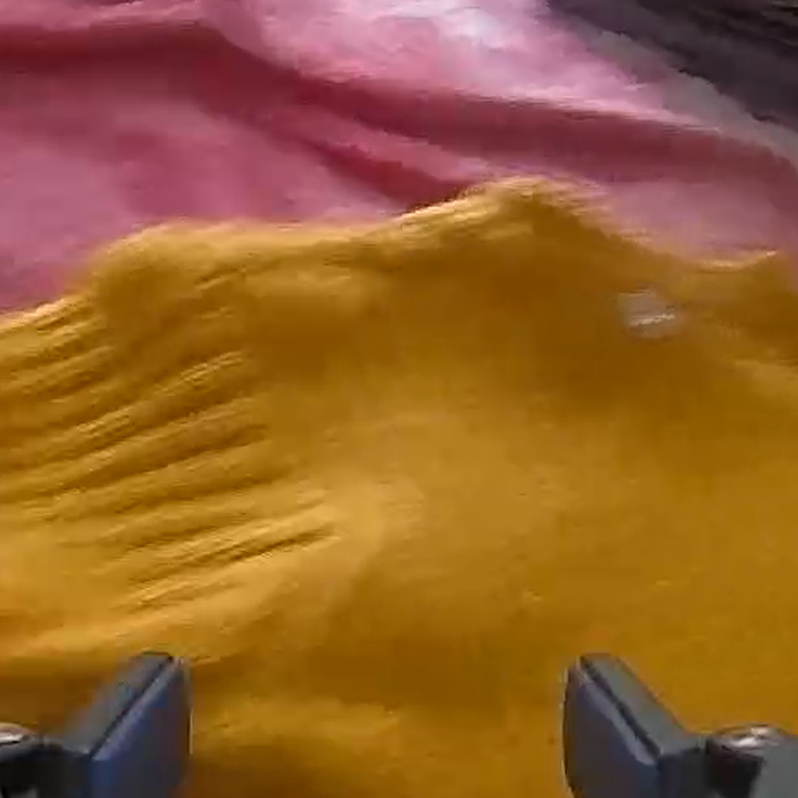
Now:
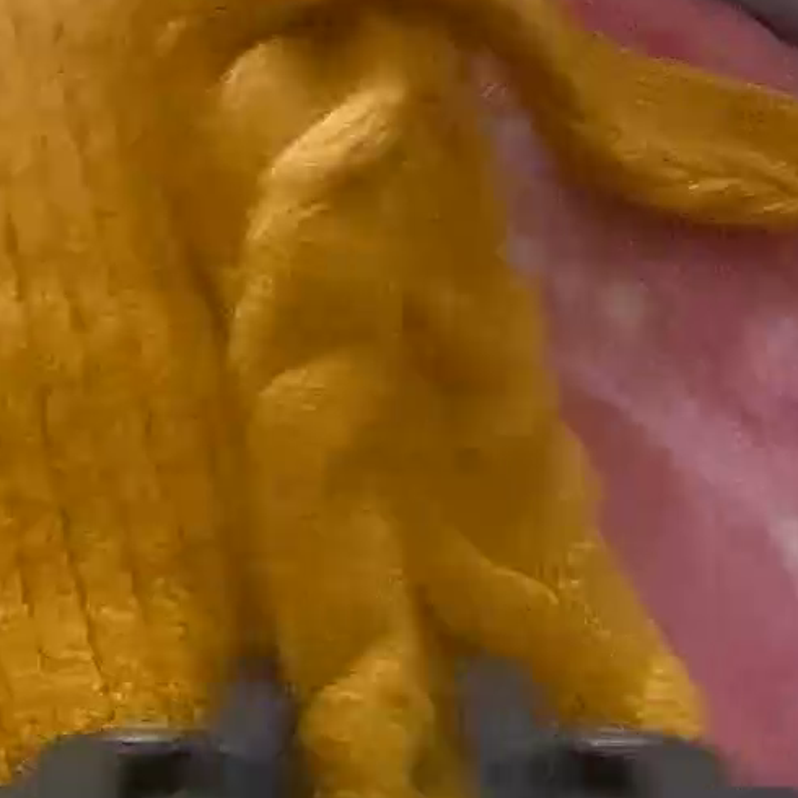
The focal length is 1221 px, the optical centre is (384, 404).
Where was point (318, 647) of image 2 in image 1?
out of view
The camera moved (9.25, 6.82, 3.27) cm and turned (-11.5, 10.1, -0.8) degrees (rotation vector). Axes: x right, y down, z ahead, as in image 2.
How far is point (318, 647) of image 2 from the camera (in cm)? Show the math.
Same point in image 1: out of view, so can't triangulate
Estimated depth ≈ 14.3 cm
